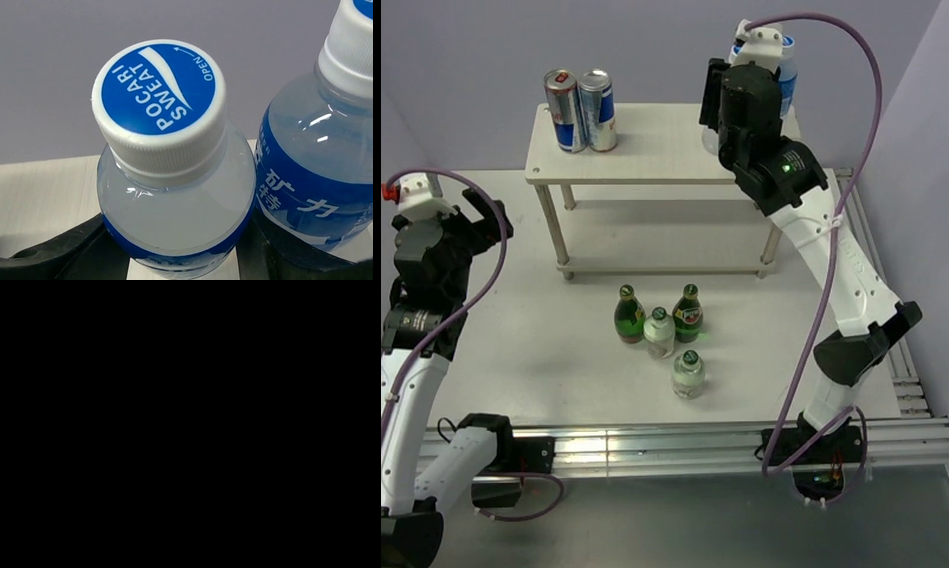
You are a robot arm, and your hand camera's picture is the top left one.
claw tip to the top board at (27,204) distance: 214 mm
